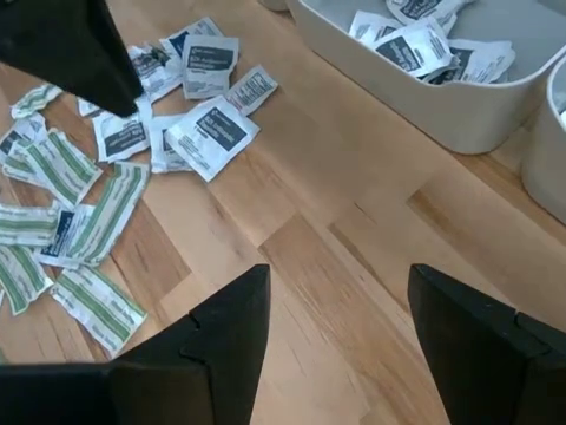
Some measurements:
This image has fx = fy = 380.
> To close the horizontal gap between the green-and-white strip sachet at <96, 302> and the gripper by moving only the gripper, should it be shifted left or right?
left
> If your eyes travel up the frame, which of the green-and-white strip sachet at <96, 302> or the white sachet at <214, 131> is the final one they meet?
the white sachet
> Sorting detections by x ascending, would the green-and-white strip sachet at <96, 302> come after or before an object sitting exactly at the image centre?
before
